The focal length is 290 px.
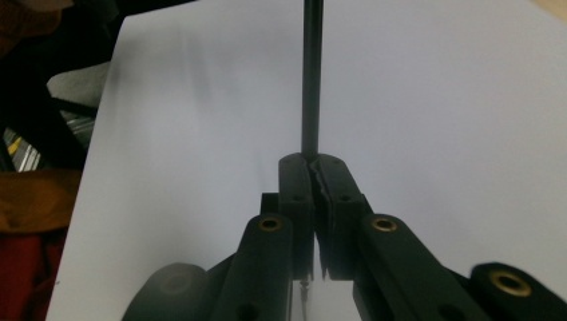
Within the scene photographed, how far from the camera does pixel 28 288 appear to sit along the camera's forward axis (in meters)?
0.257

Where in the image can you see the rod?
[310, 74]

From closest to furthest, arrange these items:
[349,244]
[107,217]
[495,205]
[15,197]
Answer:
[349,244] < [495,205] < [107,217] < [15,197]

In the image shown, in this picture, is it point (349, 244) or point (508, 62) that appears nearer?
point (349, 244)

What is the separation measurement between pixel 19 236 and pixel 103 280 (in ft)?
0.546

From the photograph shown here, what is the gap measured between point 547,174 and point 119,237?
324mm

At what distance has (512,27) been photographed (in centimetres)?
30.1

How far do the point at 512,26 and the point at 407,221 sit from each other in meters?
0.259

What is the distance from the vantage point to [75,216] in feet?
0.814

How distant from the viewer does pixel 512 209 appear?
196 mm

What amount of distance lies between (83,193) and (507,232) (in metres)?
0.335

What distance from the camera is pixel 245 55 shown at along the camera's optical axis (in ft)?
1.130

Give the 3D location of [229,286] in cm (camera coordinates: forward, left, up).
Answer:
(5.0, 0.9, -2.2)

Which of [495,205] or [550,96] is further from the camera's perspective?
[550,96]

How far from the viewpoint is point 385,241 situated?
6.2 cm

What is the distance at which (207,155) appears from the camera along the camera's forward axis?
0.866 feet

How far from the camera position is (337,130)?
258 mm

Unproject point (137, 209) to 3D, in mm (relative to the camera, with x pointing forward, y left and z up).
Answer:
(242, 122, -42)
